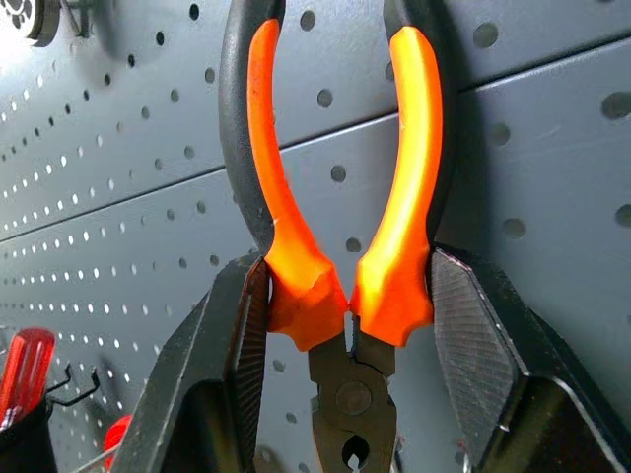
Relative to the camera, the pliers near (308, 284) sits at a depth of 3.4 in.
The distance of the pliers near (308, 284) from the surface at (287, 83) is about 3.3 in.
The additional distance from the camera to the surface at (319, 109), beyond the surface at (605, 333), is 1.3 in.
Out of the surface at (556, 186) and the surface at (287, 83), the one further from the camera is the surface at (287, 83).
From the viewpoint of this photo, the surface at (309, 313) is 3.4 in away.
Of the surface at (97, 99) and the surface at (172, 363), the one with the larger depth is the surface at (97, 99).
